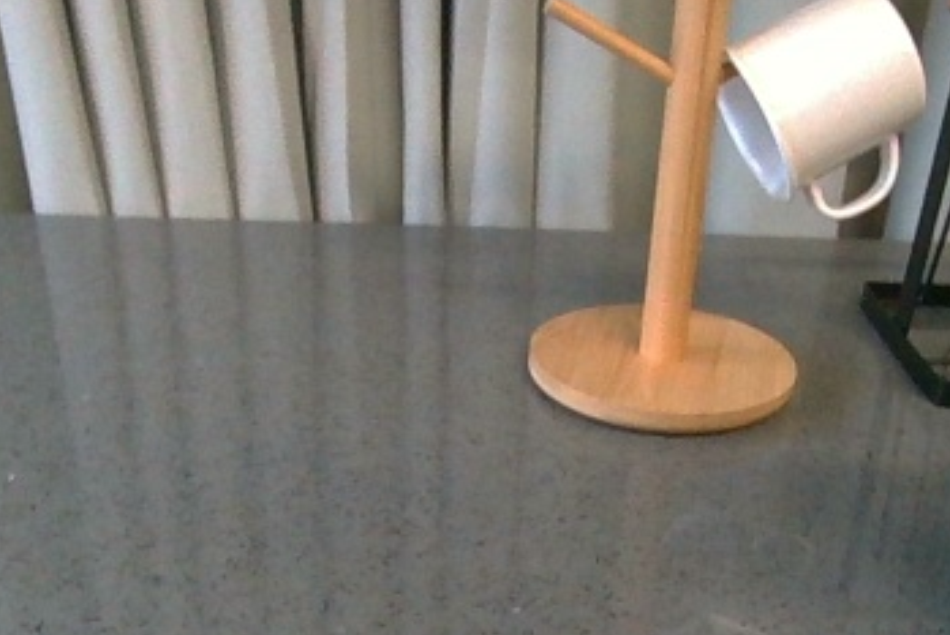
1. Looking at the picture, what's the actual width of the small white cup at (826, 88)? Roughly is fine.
The small white cup at (826, 88): about 8 cm.
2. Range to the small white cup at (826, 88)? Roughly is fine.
Maybe 44 cm.
